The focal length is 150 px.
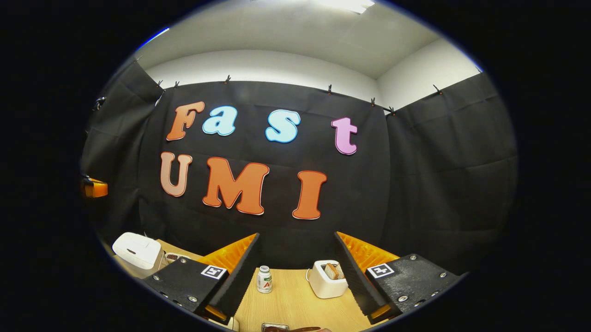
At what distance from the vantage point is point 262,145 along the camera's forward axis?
772mm

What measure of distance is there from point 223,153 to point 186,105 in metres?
0.555

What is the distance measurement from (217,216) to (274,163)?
46.6 cm

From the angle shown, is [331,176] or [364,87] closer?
[331,176]

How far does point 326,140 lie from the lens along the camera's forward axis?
32.90 inches

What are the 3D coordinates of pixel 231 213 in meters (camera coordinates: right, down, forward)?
(-0.346, 0.267, 0.704)

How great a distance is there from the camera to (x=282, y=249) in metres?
0.702

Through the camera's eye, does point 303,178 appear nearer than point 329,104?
Yes

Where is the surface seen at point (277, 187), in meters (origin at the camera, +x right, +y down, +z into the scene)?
(-0.097, 0.107, 0.749)

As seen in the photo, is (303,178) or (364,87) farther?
(364,87)

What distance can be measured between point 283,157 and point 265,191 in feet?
0.732

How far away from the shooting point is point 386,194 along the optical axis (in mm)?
862

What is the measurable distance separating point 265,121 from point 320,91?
489mm

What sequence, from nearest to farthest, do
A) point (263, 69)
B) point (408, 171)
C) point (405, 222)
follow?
point (405, 222)
point (408, 171)
point (263, 69)

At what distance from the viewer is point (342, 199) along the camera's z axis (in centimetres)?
79.4

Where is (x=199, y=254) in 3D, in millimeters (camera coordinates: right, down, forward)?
(-631, 631, 645)

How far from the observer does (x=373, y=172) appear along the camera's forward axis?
869mm

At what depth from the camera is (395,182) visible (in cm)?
87.8

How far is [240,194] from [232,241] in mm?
323

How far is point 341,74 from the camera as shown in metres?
1.580

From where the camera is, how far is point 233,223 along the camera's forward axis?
69.9cm

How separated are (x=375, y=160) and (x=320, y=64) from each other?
5.561 ft

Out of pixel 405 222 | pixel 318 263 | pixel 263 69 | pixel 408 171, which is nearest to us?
pixel 318 263
